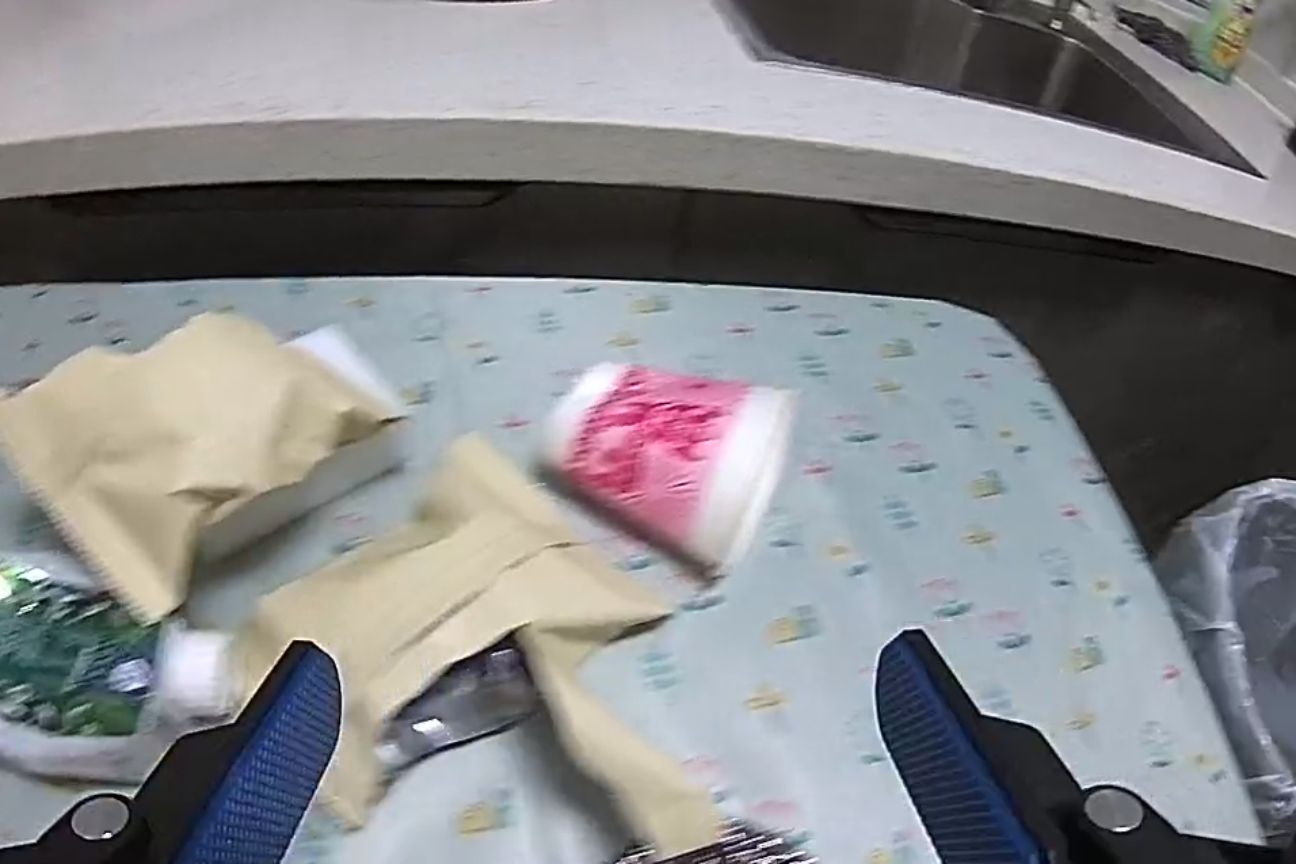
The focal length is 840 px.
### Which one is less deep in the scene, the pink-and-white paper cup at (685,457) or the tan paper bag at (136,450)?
tan paper bag

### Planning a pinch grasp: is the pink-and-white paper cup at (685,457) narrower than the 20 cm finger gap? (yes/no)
Yes.

